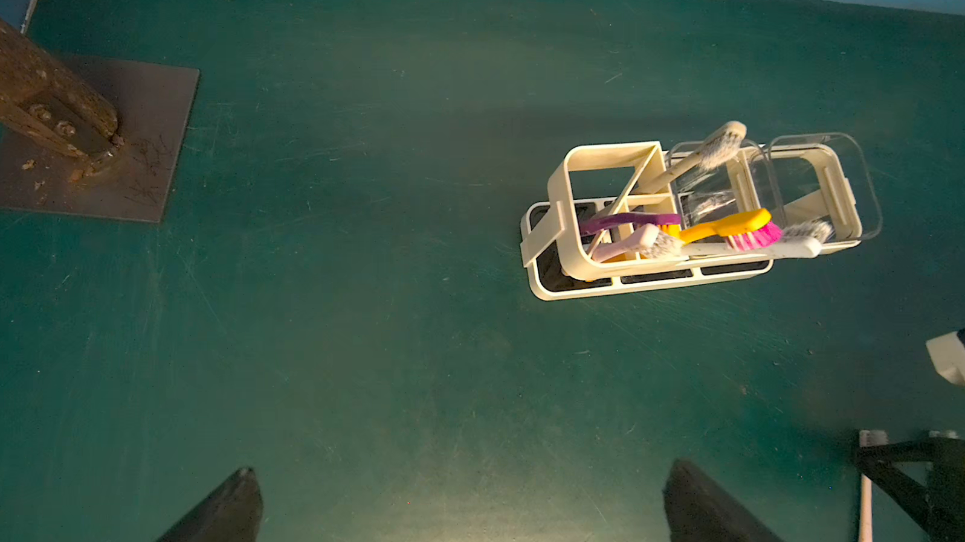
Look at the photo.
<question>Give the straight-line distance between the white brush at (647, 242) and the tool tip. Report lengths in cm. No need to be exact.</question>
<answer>18 centimeters</answer>
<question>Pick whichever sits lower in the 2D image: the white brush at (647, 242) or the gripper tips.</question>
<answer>the gripper tips</answer>
